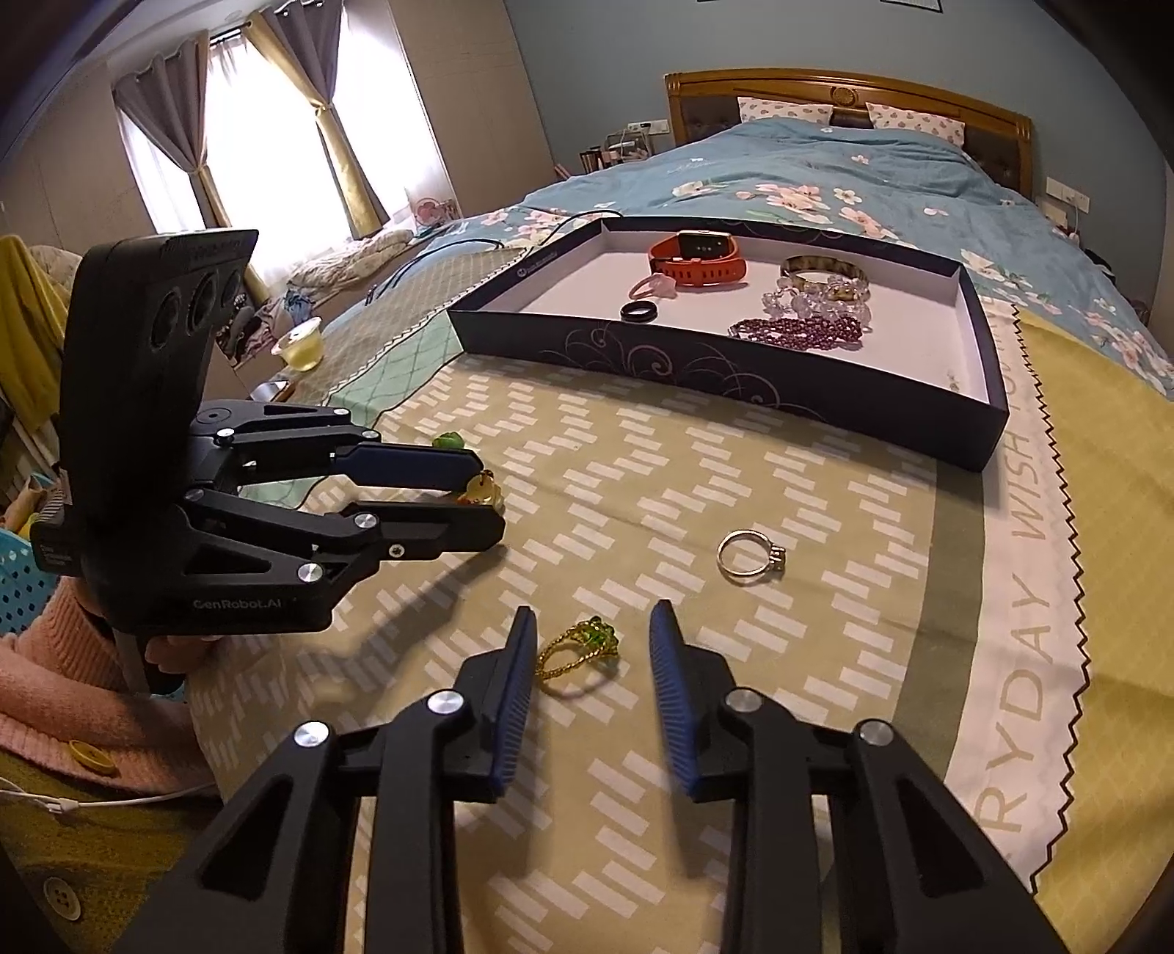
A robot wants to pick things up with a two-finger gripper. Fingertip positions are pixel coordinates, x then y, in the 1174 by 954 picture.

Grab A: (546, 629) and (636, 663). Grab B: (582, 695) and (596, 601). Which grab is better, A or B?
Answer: B

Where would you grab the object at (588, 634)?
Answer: [[577, 744], [610, 563]]

